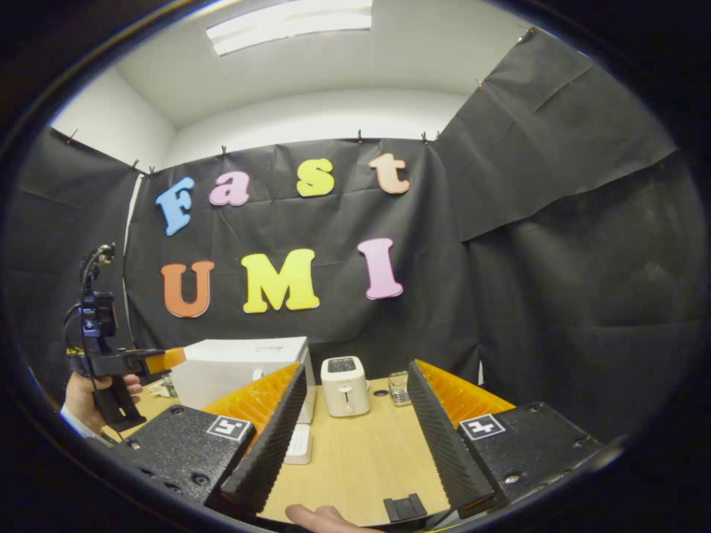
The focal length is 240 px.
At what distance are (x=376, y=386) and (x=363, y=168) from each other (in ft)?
3.915

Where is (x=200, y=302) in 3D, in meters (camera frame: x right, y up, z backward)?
(-0.727, -0.188, -0.928)

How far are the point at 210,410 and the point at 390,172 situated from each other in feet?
4.257

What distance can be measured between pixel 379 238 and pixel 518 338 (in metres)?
0.776

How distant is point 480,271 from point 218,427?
1090mm

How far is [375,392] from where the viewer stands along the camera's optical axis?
0.740m

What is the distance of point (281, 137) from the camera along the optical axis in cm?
126.5

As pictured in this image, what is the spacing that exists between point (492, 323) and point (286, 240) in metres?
1.029

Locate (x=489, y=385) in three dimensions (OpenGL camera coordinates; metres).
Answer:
(0.628, -0.619, -0.843)

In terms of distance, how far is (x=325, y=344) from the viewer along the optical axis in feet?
3.211

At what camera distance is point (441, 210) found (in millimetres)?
1122

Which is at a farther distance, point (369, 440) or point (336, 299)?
point (336, 299)

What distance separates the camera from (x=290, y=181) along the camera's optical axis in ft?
3.719

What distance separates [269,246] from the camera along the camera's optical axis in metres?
1.062

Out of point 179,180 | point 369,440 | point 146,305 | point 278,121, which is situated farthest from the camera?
point 278,121

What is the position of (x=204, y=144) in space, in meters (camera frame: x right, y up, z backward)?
(-1.151, 1.082, -1.325)

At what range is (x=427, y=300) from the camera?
103.9 centimetres

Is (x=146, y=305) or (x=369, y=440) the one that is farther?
(x=146, y=305)

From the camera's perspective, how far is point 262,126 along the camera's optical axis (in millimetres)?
1326

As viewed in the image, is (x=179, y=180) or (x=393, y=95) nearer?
(x=179, y=180)

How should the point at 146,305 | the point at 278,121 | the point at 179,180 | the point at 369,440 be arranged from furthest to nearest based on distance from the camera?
the point at 278,121, the point at 179,180, the point at 146,305, the point at 369,440

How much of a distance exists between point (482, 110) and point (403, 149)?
0.590 meters

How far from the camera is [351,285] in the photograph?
103.9 centimetres
